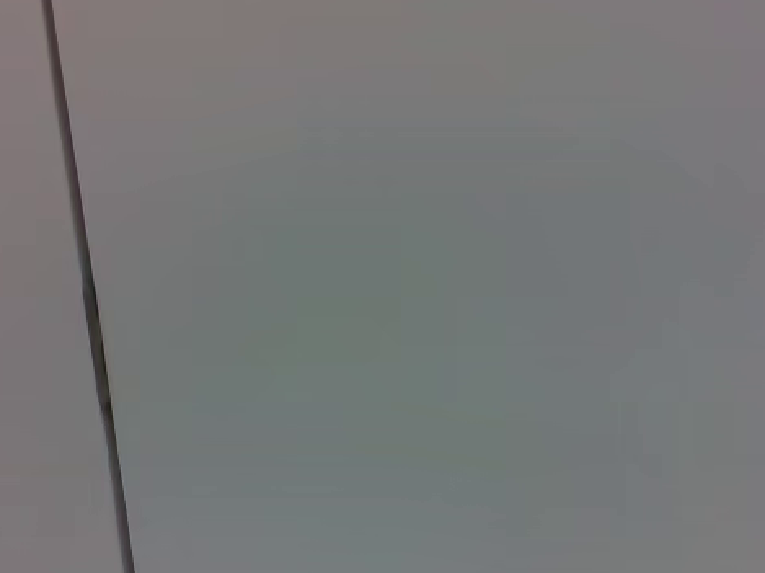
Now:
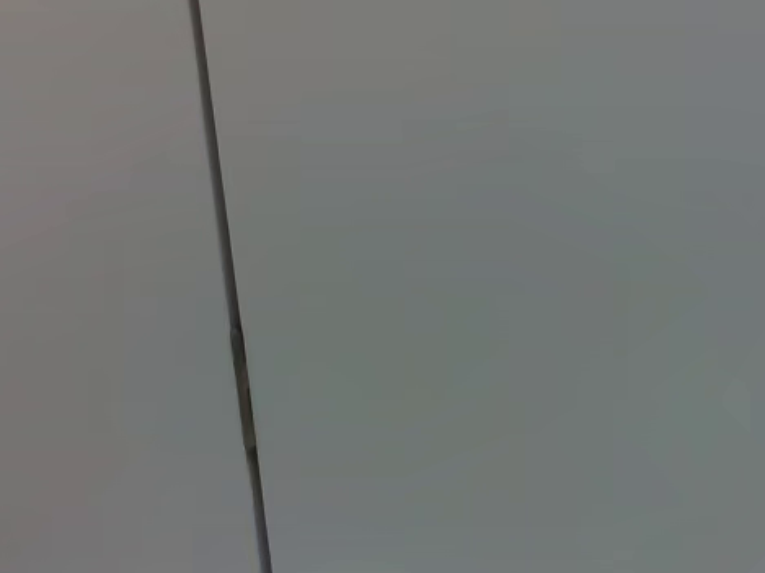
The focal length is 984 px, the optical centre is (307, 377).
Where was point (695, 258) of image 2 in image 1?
[513, 215]
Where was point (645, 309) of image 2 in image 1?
[469, 263]
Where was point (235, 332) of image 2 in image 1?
[87, 286]
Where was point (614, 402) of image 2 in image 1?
[443, 351]
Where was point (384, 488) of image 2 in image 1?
[234, 438]
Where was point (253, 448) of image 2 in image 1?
[107, 401]
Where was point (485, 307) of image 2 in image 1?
[325, 262]
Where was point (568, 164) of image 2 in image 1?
[398, 125]
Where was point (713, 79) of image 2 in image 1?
[526, 46]
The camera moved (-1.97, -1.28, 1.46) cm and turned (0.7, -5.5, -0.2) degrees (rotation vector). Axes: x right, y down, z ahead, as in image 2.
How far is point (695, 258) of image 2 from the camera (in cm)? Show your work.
Match in image 1: (513, 215)
Lens distortion: small
Without the rotation = (513, 215) rotated by (-0.7, 5.5, 0.2) degrees = (614, 224)
Disparity in x = 614 - 695 = -81 px
Pixels from centre = 614 - 307 = 307 px
Depth = (focal length × move right - pixels from centre × move ahead) / disparity = (984 × (-1.97) - 307 × 1.46) / (-81) = (-1938.48 - 448.22) / (-81) = -2386.7 / (-81) = 29.5 cm
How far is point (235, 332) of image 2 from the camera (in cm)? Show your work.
Match in image 1: (87, 286)
Lens distortion: small
Without the rotation = (87, 286) rotated by (-0.7, 5.5, 0.2) degrees = (185, 299)
Disparity in x = 185 - 235 = -50 px
Pixels from centre = 185 - 307 = -122 px
Depth = (focal length × move right - pixels from centre × move ahead) / disparity = (984 × (-1.97) - (-122) × 1.46) / (-50) = (-1938.48 - (-178.12)) / (-50) = -1760.36 / (-50) = 35.2 cm
